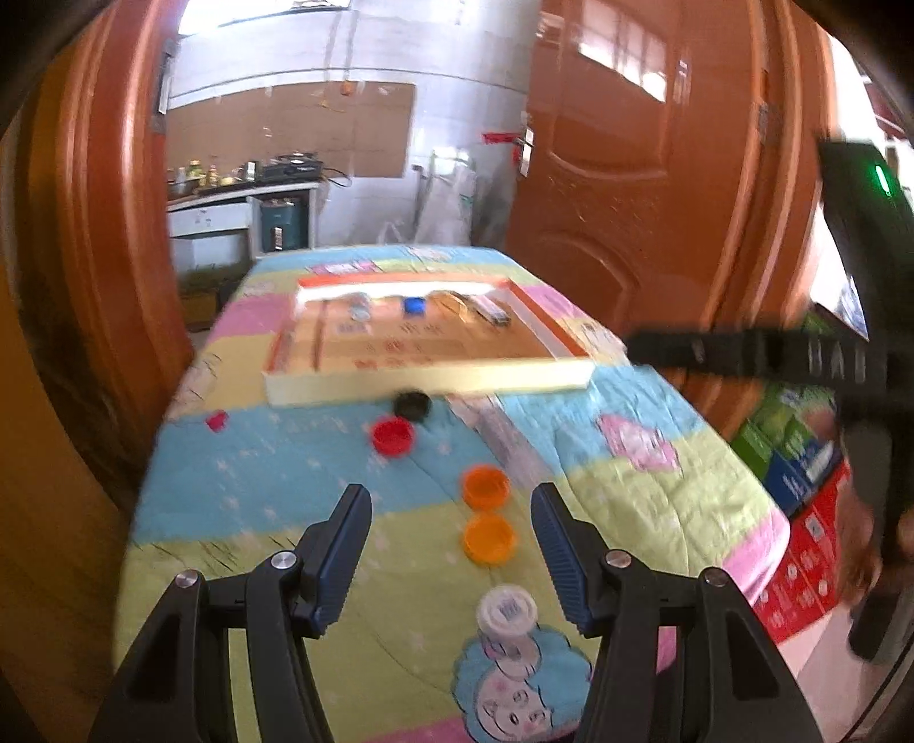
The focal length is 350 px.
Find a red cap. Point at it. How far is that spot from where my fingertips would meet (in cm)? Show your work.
Where the fingertips would meet: at (453, 491), depth ≈ 13.1 cm
Red cap: at (392, 434), depth ≈ 25.2 cm
Ahead = object depth - fingertip depth = 25.2 - 13.1 = 12.1 cm
Right of the fingertips ≈ -4.5 cm
Down from the fingertips ≈ -0.9 cm
Distance = √(ahead² + right² + down²) = √(12.1² + (-4.5)² + (-0.9)²) = 12.9 cm
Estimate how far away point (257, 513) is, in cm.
18.4
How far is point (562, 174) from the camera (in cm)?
82.8
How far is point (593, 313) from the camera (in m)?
0.836
